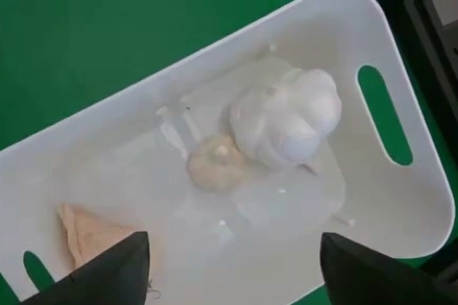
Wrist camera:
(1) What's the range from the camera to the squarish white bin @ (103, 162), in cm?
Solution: 21.0
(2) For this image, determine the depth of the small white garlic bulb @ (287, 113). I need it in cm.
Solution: 17.7
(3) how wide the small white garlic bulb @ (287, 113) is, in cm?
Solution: 6.2
